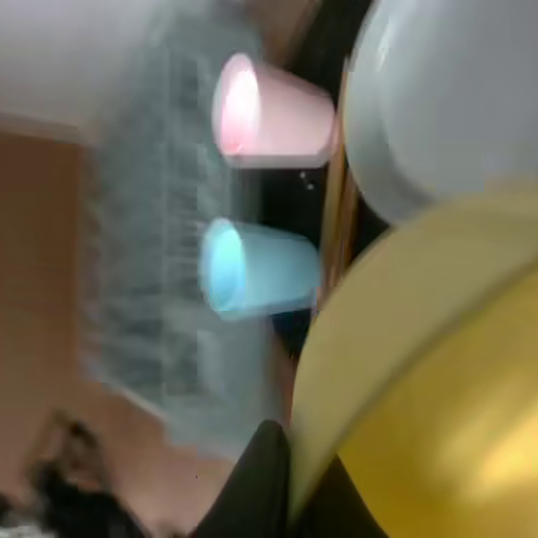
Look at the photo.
The estimated depth of the light-blue cup at x=260, y=269 from the camera is 0.380 metres.
The breadth of the light-blue cup at x=260, y=269 is about 0.073 metres.
The real-world length of the light-blue cup at x=260, y=269 comes to approximately 0.108 metres.
The pink cup at x=274, y=112 appears at a camera distance of 0.369 metres.
